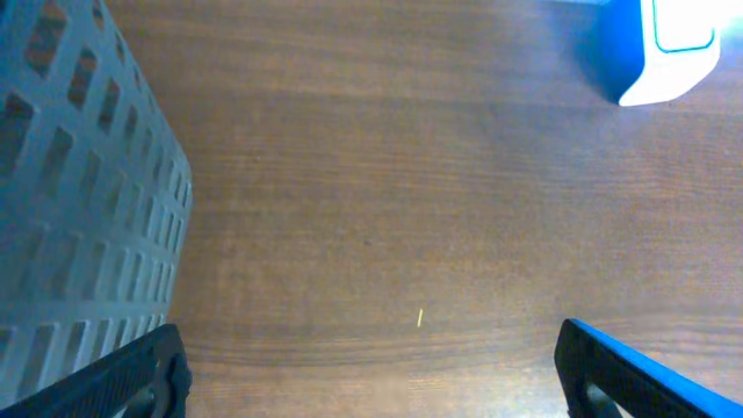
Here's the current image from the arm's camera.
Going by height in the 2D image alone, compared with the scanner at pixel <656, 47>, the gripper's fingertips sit lower.
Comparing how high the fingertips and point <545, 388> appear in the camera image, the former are higher.
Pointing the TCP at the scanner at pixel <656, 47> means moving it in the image up.
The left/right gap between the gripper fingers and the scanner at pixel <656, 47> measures 28 centimetres right.
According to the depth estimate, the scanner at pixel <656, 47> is 37 centimetres from the camera.
